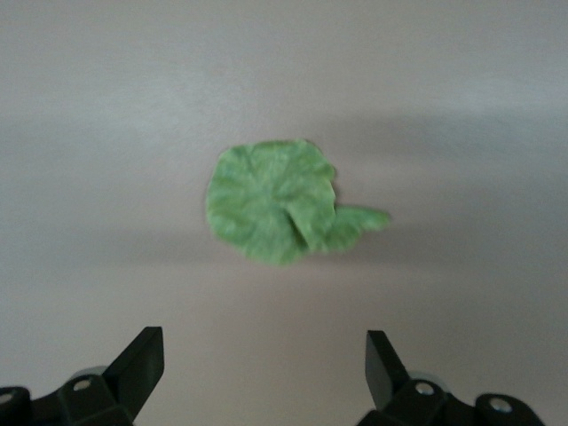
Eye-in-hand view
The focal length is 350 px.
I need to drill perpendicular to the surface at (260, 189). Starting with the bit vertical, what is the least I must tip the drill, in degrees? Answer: 7
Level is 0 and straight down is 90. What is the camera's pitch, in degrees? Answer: 77
